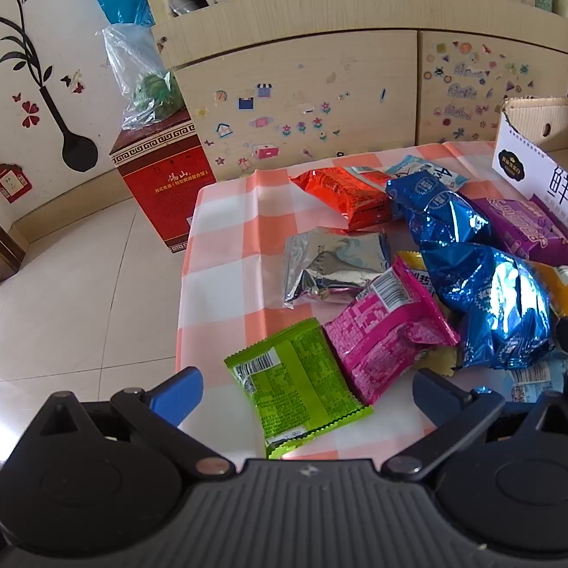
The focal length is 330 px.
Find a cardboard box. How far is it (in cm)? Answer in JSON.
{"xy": [160, 160], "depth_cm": 52.0}
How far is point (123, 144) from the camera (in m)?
0.483
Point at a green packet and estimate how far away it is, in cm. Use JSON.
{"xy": [291, 377], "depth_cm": 20.2}
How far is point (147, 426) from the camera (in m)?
0.071
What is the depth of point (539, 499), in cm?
3.9
